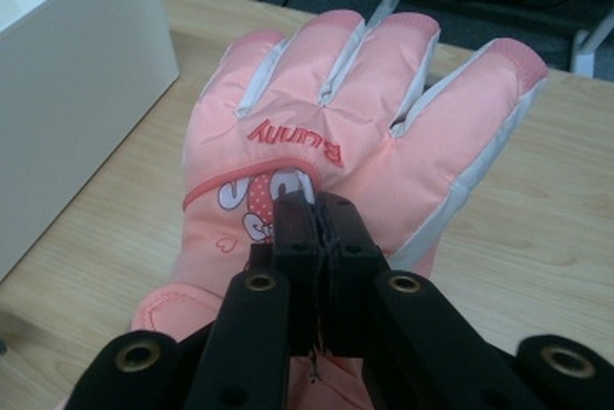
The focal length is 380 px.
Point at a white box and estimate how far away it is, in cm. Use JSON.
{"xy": [40, 75], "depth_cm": 25.8}
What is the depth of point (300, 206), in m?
0.108
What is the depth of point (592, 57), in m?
1.344
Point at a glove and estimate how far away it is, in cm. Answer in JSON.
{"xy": [317, 118], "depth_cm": 14.4}
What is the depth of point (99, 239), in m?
0.308
